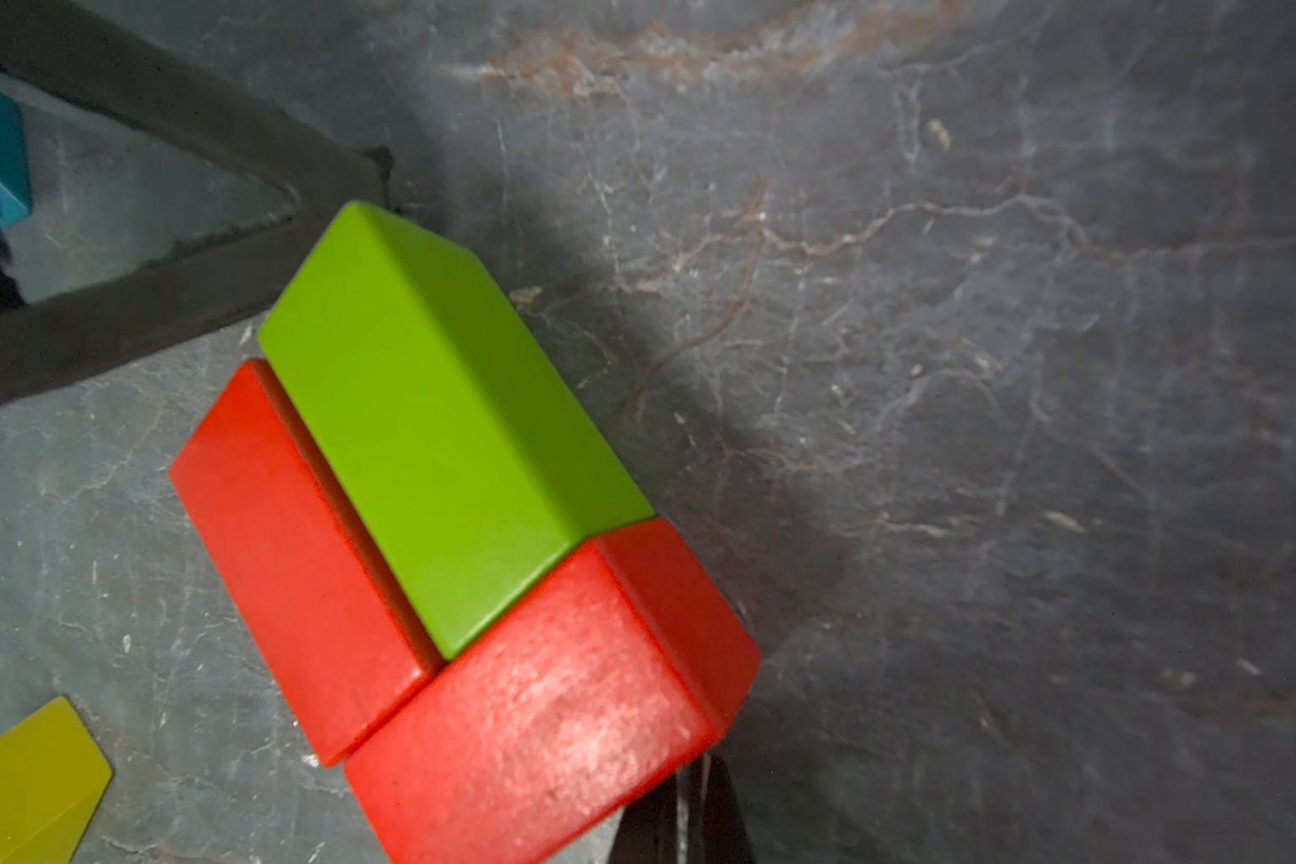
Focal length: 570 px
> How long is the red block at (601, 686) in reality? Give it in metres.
I'd guess 0.064m.
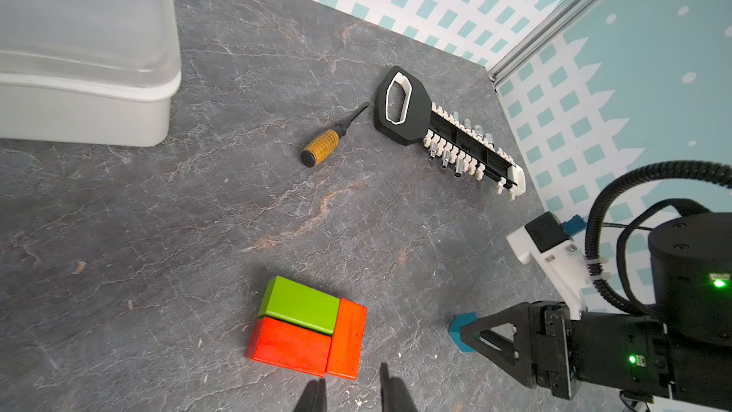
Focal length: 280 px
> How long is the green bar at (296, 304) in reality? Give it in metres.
I'd guess 0.063m.
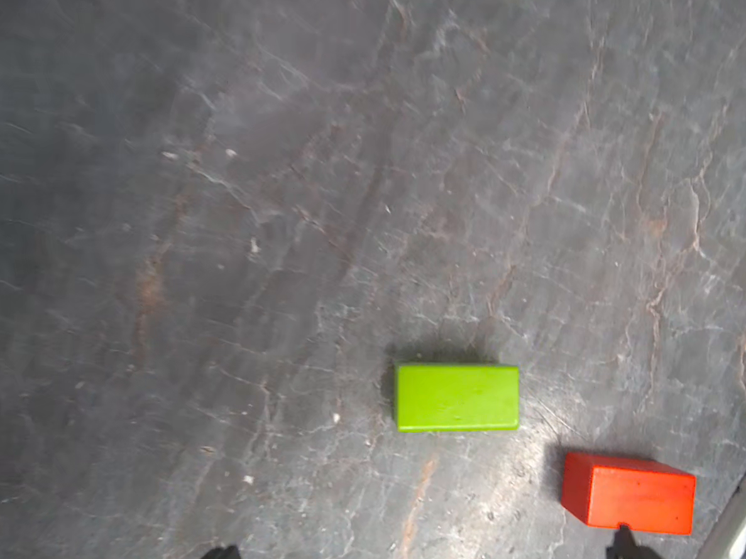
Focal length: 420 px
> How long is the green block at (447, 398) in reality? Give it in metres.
I'd guess 0.060m.
